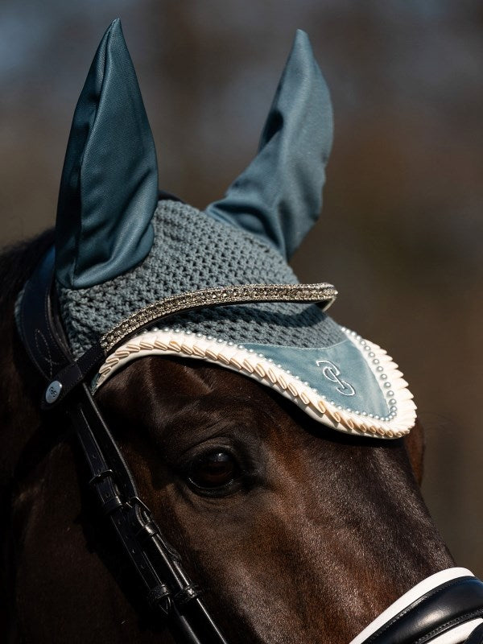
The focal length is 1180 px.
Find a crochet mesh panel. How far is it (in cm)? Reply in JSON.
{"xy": [192, 270], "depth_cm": 87.1}
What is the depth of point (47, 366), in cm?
88.6
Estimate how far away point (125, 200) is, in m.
0.85
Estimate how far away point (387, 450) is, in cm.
83.9
